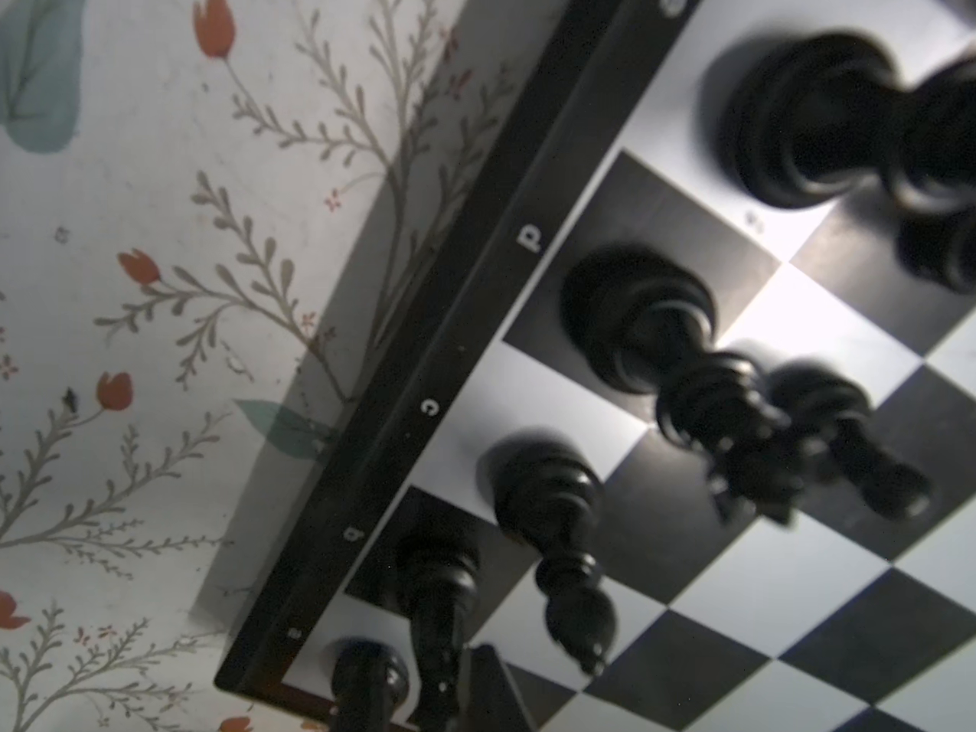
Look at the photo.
Is the black pawn @ x=826, y=405 inside 14 centimetres of the manipulator's finger tips? -> yes
fingertips to the square black-and-silver chequered chessboard @ x=862, y=676 under 20 centimetres? -> yes
Where does the black plastic chessman @ x=545, y=485 sit, left or right, with respect to the gripper? -> right
